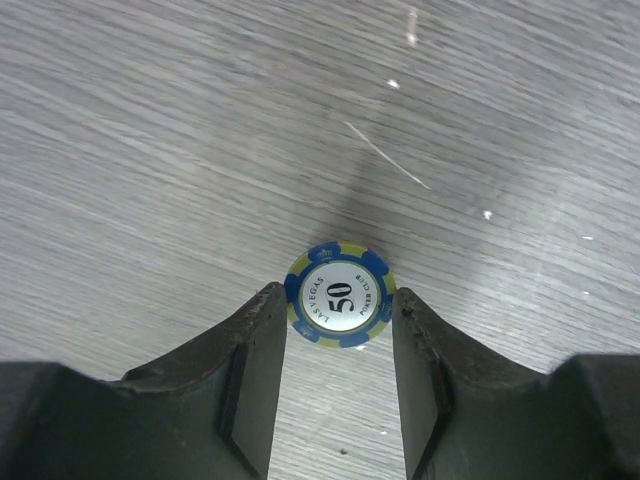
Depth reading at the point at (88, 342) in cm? 19.5 centimeters.
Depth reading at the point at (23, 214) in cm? 17.7 centimeters.
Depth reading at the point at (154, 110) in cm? 15.5 centimeters.
